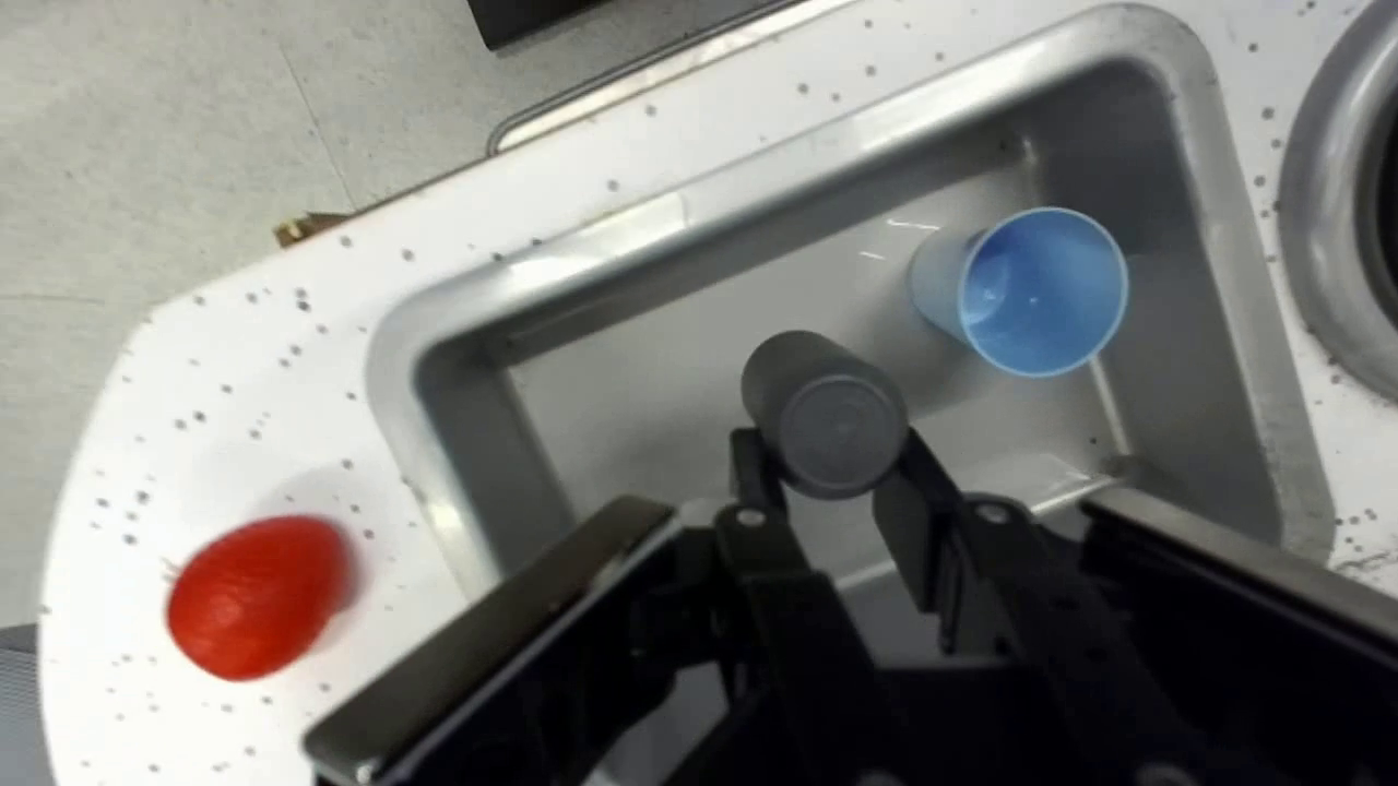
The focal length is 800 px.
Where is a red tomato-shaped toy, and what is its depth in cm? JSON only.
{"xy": [260, 595], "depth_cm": 22.2}
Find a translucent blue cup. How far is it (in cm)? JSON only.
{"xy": [1033, 290], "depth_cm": 26.1}
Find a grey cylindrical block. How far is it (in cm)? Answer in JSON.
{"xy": [829, 419], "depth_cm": 14.9}
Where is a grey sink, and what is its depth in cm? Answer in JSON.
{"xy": [646, 382], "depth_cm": 29.5}
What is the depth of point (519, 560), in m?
0.25
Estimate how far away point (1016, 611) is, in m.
0.10
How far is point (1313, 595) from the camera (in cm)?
10.5
